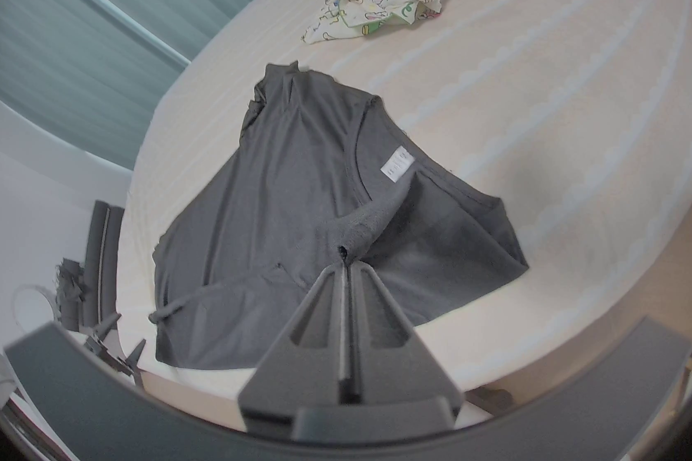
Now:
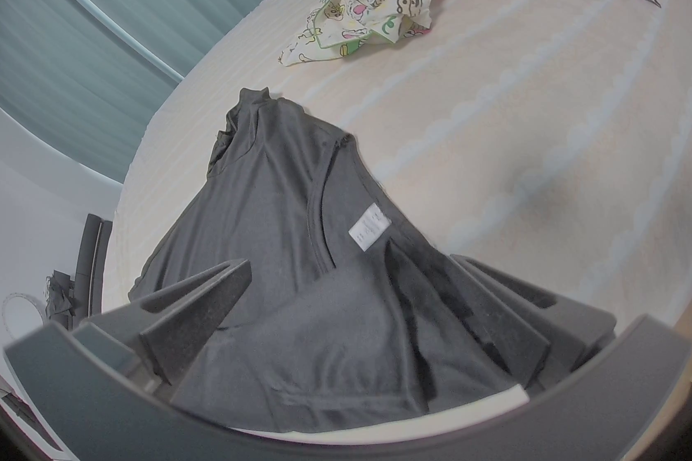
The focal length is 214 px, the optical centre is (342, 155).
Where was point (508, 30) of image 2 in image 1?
[505, 16]
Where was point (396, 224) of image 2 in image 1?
[419, 161]
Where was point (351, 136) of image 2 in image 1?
[379, 98]
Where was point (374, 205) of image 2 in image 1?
[401, 147]
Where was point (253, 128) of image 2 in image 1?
[287, 95]
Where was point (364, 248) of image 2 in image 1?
[394, 180]
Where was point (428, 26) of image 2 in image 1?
[438, 11]
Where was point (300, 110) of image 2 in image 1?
[330, 79]
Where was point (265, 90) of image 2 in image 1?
[294, 64]
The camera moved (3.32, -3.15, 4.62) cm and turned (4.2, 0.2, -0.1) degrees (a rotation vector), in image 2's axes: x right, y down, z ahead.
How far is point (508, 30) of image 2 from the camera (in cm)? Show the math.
Same point in image 1: (505, 16)
Lens distortion: too large to triangulate
Depth by eye: about 17.4 cm
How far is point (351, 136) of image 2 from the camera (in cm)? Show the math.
Same point in image 1: (379, 98)
Lens distortion: small
Corrected for the turn = (379, 98) rotated by (-4.2, -0.2, 0.1) degrees = (378, 115)
Disparity in x = 378 - 351 = 27 px
Pixels from centre = 378 - 342 = 36 px
Depth = (focal length * move right - pixels from centre * move ahead) / disparity = (214 * 3.32 - 36 * 4.62) / 27 = (710.48 - 166.32) / 27 = 544.16 / 27 = 20.2 cm
